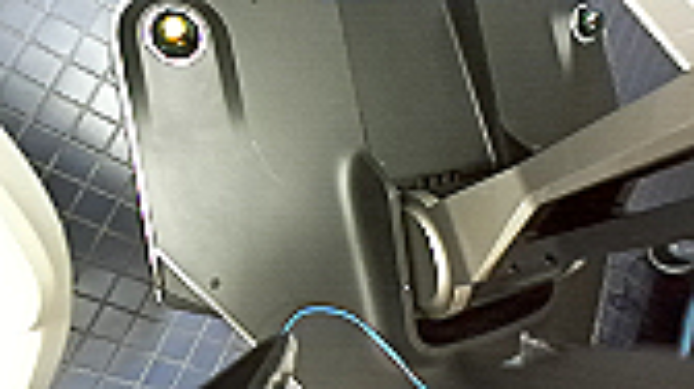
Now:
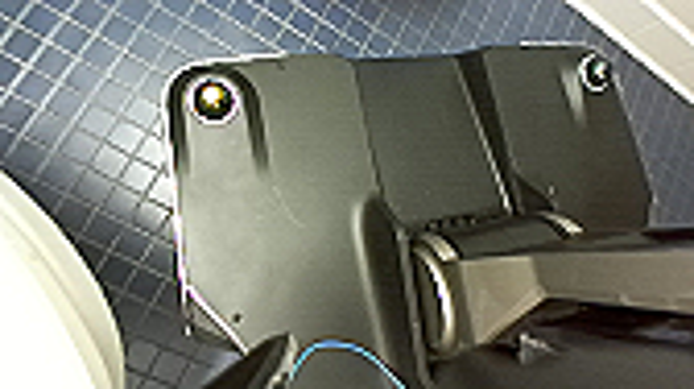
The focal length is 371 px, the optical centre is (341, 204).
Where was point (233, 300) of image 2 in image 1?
[210, 265]
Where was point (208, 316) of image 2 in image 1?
[183, 283]
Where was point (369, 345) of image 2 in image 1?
[359, 312]
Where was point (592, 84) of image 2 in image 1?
[582, 35]
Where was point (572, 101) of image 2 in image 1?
[561, 53]
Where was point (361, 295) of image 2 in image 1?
[348, 257]
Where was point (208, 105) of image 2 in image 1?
[169, 41]
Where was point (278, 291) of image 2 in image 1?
[260, 255]
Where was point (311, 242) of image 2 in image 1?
[294, 201]
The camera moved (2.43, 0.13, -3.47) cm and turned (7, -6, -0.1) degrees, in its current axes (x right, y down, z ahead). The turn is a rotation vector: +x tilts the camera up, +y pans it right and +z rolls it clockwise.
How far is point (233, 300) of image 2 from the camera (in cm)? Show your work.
In image 1: (210, 265)
Lens distortion: small
With the camera's turn undone = (210, 265) rotated by (-7, 6, 0.1) degrees = (249, 310)
Parallax in x = 249 - 233 = 16 px
Pixels from centre = 249 - 341 = -92 px
Depth = (focal length · move right - pixels from centre · move ahead) / parallax = (371 · 2.43 - (-92) · (-3.47)) / 16 = (901.53 - 319.24) / 16 = 582.29 / 16 = 36.4 cm
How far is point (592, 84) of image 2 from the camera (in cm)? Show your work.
In image 1: (582, 35)
Lens distortion: small
With the camera's turn undone = (582, 35) rotated by (-7, 6, 0.1) degrees = (628, 77)
Parallax in x = 628 - 592 = 36 px
Pixels from centre = 628 - 341 = 287 px
Depth = (focal length · move right - pixels from centre · move ahead) / parallax = (371 · 2.43 - 287 · (-3.47)) / 36 = (901.53 - (-995.89)) / 36 = 1897.42 / 36 = 52.7 cm
